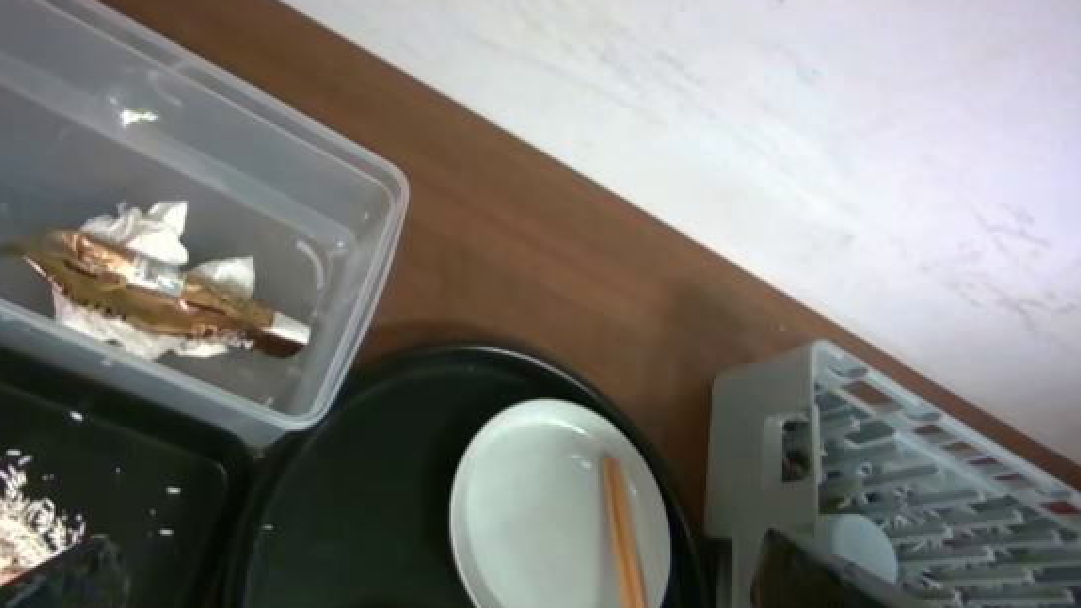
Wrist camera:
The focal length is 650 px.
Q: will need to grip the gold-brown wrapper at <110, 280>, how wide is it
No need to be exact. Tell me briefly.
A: 4 centimetres
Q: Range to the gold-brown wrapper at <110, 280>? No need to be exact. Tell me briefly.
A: Maybe 36 centimetres.
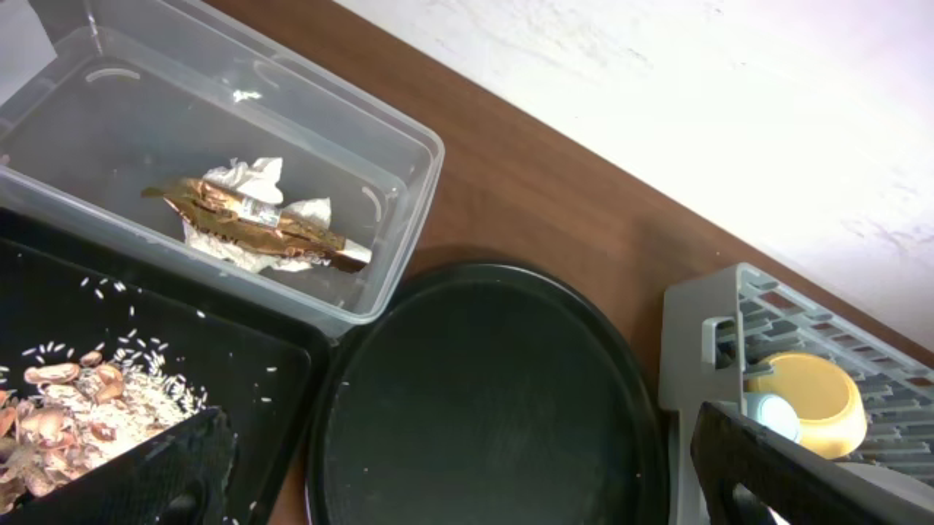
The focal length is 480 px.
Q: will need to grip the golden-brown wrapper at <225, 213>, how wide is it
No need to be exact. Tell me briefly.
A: 4 centimetres
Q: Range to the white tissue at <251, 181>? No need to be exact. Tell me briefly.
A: Maybe 38 centimetres.
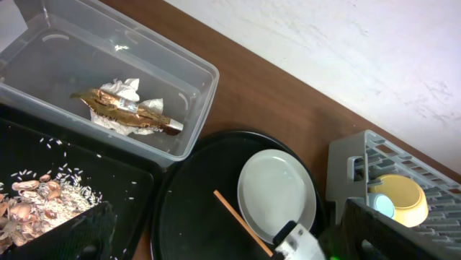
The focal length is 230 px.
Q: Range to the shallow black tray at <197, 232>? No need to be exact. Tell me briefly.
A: Maybe 40 centimetres.
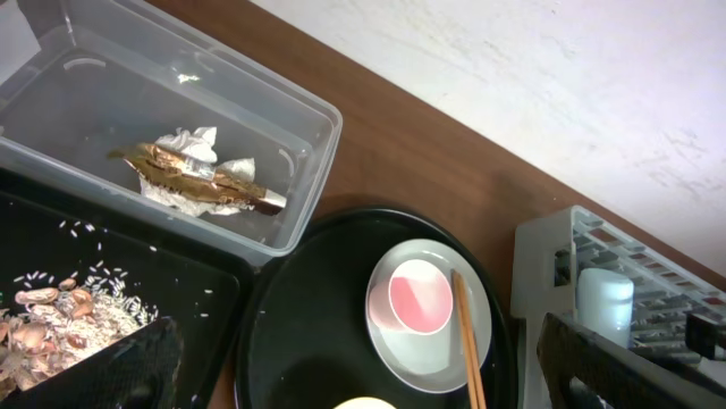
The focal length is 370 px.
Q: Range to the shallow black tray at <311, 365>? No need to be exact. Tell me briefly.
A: Maybe 41 centimetres.
